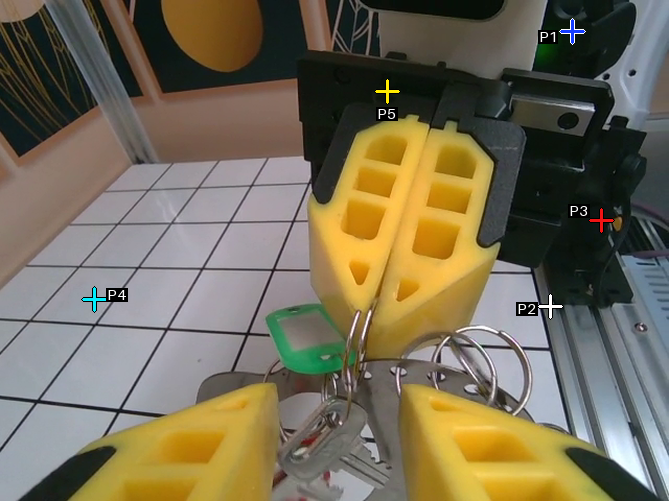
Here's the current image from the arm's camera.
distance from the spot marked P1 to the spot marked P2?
27.7 centimetres
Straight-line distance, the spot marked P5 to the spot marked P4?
52.3 centimetres
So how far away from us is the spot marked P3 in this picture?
40.9 centimetres
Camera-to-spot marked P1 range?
20.7 centimetres
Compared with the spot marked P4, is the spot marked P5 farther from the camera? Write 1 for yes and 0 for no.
0
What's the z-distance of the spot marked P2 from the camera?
40.8 centimetres
